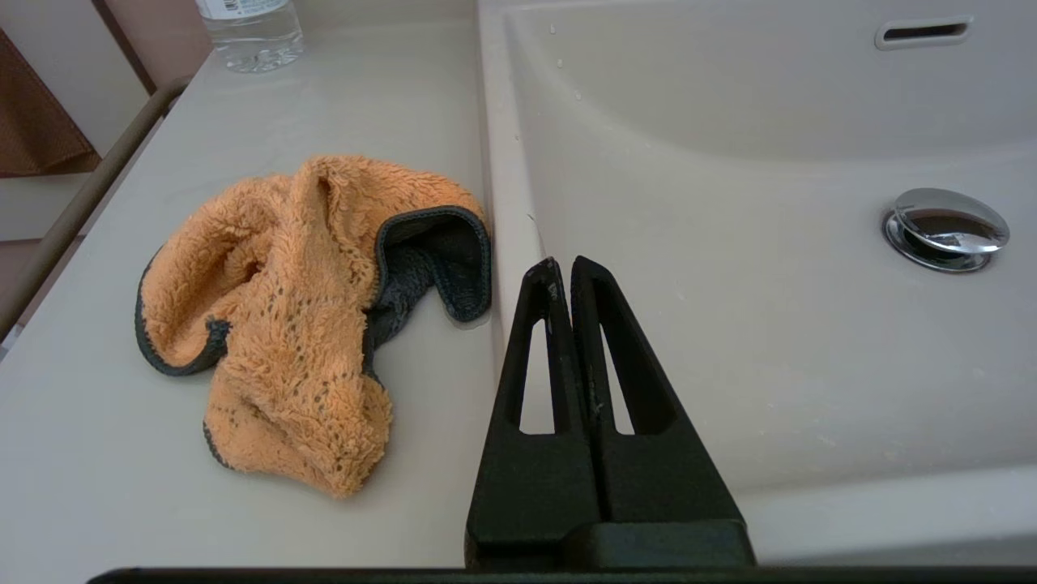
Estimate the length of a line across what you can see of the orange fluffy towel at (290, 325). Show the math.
Actual size ≈ 14.3 cm
Opposite edges: (207, 443), (403, 166)
Apparent size = √((403 - 207)² + (443 - 166)²) = 339 px
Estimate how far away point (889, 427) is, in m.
0.244
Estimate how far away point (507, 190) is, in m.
0.219
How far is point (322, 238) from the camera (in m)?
0.203
